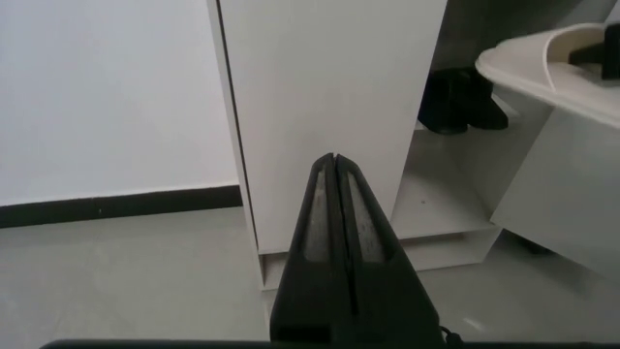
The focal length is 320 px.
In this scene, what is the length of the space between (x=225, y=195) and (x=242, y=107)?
515 mm

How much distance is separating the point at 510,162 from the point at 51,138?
3.249 feet

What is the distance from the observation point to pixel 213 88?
0.689 metres

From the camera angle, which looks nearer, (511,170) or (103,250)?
(511,170)

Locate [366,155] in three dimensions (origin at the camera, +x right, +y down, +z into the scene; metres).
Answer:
(0.090, -0.035, 0.494)

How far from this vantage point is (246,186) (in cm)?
48.5

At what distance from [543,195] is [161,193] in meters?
0.867

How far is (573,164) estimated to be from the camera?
0.531 meters

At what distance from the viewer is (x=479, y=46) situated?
71.1cm

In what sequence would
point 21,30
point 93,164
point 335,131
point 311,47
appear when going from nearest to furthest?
1. point 311,47
2. point 335,131
3. point 21,30
4. point 93,164

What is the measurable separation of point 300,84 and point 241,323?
536 mm

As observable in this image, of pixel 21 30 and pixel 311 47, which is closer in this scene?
pixel 311 47

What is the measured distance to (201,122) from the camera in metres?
0.738

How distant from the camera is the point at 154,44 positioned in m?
0.618

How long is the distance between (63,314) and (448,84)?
3.127 feet

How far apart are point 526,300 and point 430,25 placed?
69.2cm

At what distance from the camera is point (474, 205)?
736 millimetres

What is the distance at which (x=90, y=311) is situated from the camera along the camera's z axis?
69.6 cm

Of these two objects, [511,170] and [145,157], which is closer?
[511,170]

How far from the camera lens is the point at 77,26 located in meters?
0.581

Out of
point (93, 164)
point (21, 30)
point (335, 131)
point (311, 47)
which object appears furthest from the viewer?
point (93, 164)

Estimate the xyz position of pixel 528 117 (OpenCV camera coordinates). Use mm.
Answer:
(406, -111, 582)

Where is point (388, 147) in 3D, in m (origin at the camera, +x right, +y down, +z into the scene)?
(0.124, -0.047, 0.493)
